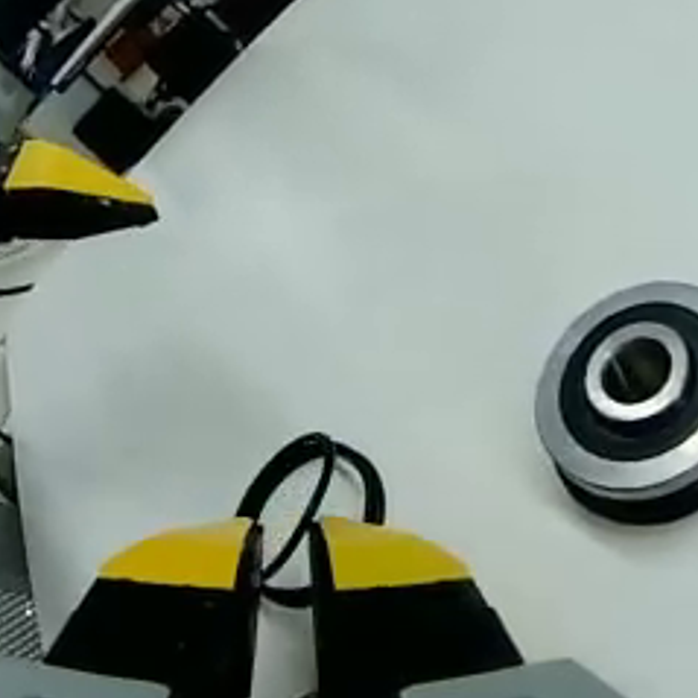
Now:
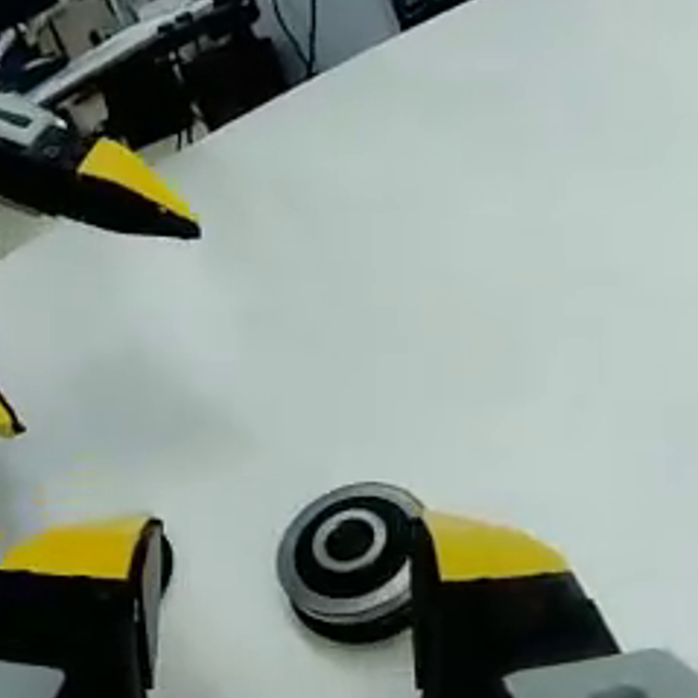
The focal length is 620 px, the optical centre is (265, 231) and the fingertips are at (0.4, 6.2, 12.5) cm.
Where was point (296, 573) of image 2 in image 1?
[575, 442]
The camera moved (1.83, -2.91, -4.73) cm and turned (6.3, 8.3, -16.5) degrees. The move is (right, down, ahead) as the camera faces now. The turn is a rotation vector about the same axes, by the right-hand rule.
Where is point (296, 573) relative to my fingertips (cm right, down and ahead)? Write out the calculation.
Same point in image 1: (575, 442)
Lens distortion: too large to triangulate
Estimated depth: about 14.1 cm
Right of the camera: about 0.8 cm
Down from the camera: about 8.7 cm
Offset = (right, down, depth) - fingertips = (0.8, 8.7, 14.1) - (0.4, 6.2, 12.5) = (0.4, 2.5, 1.6) cm
If I closed now, would that point be between the fingertips? no
